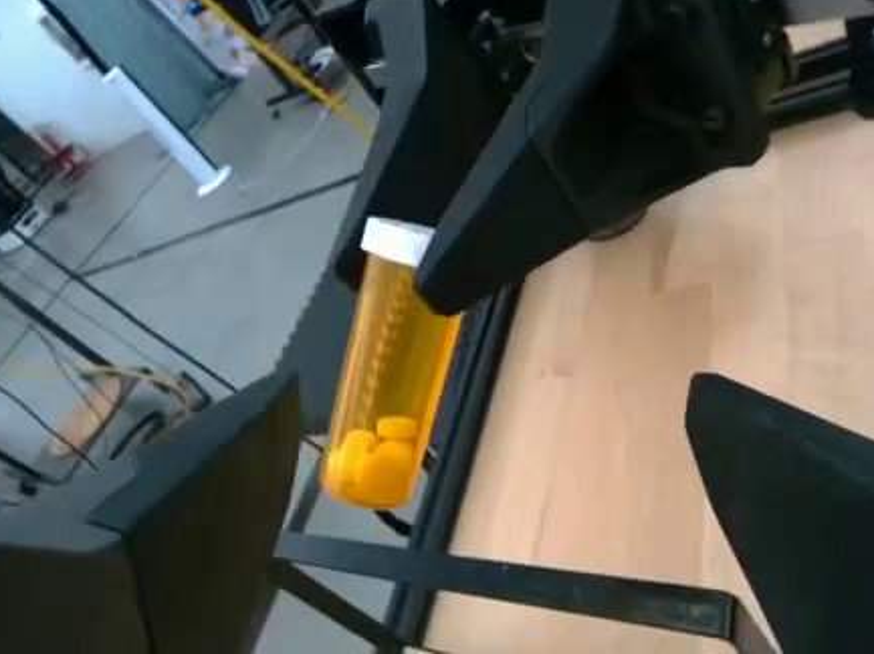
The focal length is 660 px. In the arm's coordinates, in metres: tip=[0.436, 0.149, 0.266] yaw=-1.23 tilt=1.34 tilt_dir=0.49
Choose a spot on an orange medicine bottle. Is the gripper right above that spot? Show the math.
Orange medicine bottle: pixel (386, 382)
Spot straight below the gripper: (673, 634)
Error right in the image ≈ -0.025 m
Error up in the image ≈ 0.023 m
Image right, in the arm's axes = (cos(yaw), sin(yaw)) = (cos(-1.23), sin(-1.23)) = (0.334, -0.942)
Image up, in the arm's axes = (-sin(yaw), cos(yaw)) = (0.942, 0.334)
Move = error right × image right + error up × image up = -0.025 × (0.334, -0.942) + 0.023 × (0.942, 0.334) = (0.013, 0.031) m
Target = tip + move = (0.436, 0.149) + (0.013, 0.031) = (0.449, 0.180) m
Distance to move = √(0.013² + 0.031²) = 0.034 m
Lined up (within 0.02 m)? 0.034 ≥ 0.02, so no
